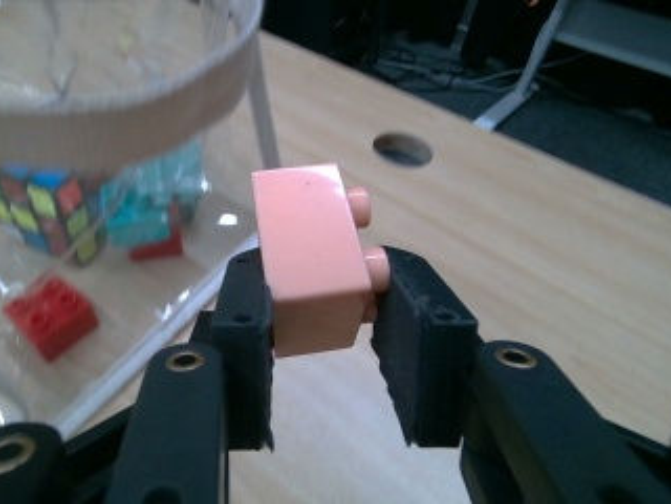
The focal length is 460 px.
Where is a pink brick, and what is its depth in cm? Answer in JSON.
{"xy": [311, 257], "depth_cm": 9.0}
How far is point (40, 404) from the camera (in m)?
0.212
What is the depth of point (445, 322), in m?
0.072
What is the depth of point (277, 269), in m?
0.089
